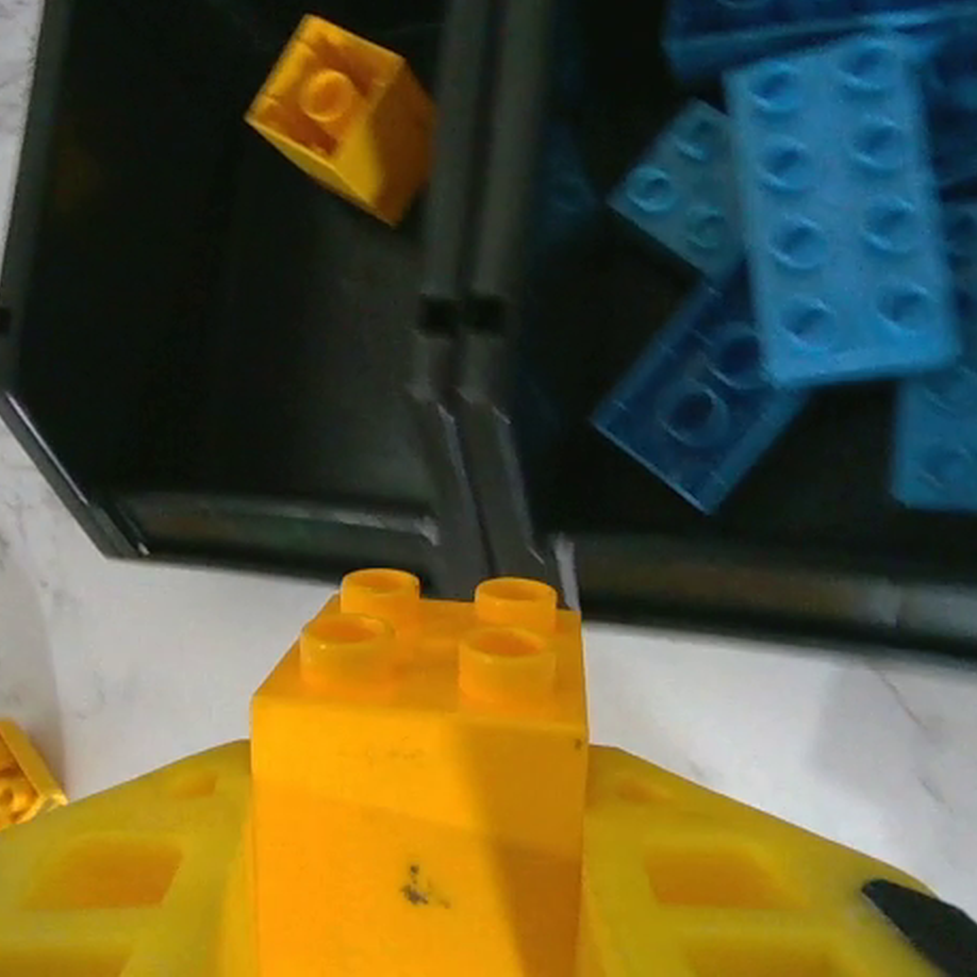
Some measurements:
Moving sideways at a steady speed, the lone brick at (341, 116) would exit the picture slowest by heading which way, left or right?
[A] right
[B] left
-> [A] right
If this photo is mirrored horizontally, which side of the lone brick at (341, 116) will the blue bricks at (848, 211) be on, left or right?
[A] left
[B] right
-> [A] left
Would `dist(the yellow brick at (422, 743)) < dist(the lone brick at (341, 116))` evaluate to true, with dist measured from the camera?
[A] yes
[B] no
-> [A] yes
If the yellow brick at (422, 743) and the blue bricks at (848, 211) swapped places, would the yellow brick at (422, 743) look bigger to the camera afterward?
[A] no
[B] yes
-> [A] no
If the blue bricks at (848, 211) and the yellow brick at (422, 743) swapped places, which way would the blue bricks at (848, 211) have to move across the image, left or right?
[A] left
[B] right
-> [A] left
